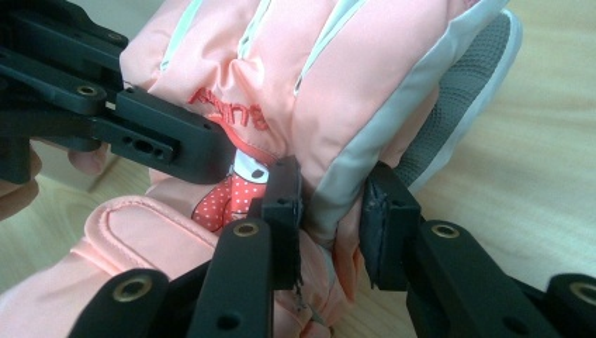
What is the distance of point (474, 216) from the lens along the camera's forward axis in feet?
0.51

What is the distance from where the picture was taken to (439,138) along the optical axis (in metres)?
0.11

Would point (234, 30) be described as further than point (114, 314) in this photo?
Yes

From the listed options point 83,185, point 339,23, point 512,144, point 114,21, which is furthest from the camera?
point 83,185

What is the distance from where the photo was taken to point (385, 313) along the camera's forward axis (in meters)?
0.15

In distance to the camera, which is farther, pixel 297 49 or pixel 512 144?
pixel 512 144

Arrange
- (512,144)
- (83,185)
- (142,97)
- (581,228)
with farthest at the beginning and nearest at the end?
(83,185) > (512,144) > (581,228) > (142,97)

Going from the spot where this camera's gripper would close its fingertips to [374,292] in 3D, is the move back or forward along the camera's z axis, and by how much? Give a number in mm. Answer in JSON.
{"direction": "forward", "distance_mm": 42}

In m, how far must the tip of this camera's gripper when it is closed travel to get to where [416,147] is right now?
0.04

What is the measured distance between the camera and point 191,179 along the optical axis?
0.301 feet

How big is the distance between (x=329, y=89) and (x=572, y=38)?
0.651ft

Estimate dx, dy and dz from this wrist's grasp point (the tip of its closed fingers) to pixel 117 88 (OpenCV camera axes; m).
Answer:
(-0.079, -0.040, 0.007)

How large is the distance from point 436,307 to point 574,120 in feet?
0.54

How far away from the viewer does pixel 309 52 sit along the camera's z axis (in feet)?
0.26

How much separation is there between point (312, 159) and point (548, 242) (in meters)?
0.13

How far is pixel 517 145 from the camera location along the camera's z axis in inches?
6.47

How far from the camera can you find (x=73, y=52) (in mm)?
113

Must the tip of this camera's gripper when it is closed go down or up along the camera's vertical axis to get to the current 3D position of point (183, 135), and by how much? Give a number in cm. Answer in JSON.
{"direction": "up", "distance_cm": 1.8}

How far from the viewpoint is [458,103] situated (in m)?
0.11

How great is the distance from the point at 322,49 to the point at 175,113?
4.9cm

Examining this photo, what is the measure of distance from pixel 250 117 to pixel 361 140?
0.112 feet

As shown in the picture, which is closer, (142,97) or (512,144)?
(142,97)

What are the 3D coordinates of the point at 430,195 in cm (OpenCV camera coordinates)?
(7.4, 1.4, 16.7)

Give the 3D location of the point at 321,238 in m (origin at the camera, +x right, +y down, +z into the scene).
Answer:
(0.008, 0.022, 0.096)

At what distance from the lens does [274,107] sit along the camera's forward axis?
87mm

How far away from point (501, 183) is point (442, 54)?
0.405 ft

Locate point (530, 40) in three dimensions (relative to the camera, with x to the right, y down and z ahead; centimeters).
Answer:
(14.8, -8.2, 19.2)
